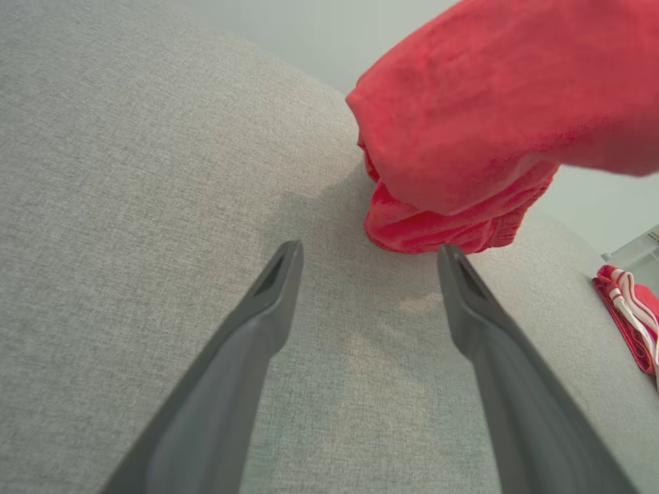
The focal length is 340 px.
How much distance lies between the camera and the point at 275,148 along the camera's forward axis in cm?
25.8

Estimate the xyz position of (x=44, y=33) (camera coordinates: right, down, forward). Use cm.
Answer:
(-18.7, -14.0, 21.7)

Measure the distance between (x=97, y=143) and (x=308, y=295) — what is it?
0.143m

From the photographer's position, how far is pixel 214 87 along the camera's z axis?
269 millimetres

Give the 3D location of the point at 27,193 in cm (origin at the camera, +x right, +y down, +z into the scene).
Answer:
(-13.7, -2.5, 15.6)

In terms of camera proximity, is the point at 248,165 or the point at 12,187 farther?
the point at 248,165

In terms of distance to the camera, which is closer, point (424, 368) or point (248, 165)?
point (424, 368)

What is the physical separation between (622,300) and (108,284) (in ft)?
1.736

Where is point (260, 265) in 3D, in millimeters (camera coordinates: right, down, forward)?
(-39, 11, 193)

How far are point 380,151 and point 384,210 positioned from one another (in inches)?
1.89

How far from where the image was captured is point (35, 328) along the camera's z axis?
13.3 centimetres

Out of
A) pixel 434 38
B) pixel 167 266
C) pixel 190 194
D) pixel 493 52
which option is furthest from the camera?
pixel 190 194

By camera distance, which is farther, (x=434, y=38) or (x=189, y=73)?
(x=189, y=73)

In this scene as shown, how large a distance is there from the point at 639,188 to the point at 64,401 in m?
1.216

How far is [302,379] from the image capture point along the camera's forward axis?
173 millimetres

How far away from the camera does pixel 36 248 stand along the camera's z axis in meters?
0.147

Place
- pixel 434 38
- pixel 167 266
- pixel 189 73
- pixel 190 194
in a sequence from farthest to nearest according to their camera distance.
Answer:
pixel 189 73 → pixel 190 194 → pixel 167 266 → pixel 434 38

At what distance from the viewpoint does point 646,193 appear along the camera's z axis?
2.795 ft

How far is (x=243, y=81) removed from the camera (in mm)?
297

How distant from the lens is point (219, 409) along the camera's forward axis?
6.0cm

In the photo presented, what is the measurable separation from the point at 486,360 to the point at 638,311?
0.483m

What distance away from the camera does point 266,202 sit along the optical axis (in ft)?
0.727

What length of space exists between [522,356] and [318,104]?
33.3 cm
